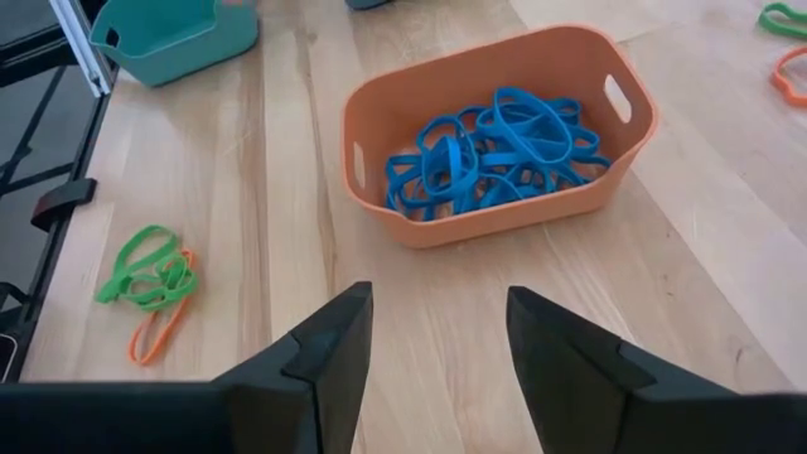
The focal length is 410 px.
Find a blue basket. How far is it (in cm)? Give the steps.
Pixel: (158, 56)
Edge pixels: (92, 42), (252, 42)
Span in pixels = 252 − 92 = 160 px
Physical span ≈ 15.2 cm
Depth = focal length × physical span ÷ span in pixels = 410 × 15.2 ÷ 160 = 39.0 cm
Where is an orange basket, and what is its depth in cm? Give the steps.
Pixel: (556, 62)
Edge pixels: (476, 47), (520, 226)
Span in pixels = √((520 − 476)² + (226 − 47)²) = 184 px
Physical span ≈ 11.0 cm
Depth = focal length × physical span ÷ span in pixels = 410 × 11.0 ÷ 184 = 24.5 cm
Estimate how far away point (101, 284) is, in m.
0.298
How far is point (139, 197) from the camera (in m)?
0.340
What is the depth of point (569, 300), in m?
0.211
